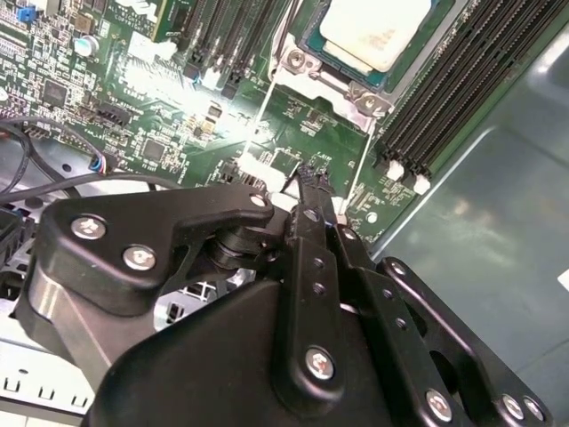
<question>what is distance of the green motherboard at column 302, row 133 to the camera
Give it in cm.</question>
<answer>20.8 cm</answer>
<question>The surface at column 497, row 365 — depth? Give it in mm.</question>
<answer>91 mm</answer>
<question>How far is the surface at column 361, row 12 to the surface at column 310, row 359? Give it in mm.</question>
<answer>162 mm</answer>
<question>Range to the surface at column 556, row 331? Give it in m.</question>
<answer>0.128 m</answer>
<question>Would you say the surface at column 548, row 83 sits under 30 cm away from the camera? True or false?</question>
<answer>True</answer>
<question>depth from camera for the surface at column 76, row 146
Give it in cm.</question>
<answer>20.9 cm</answer>
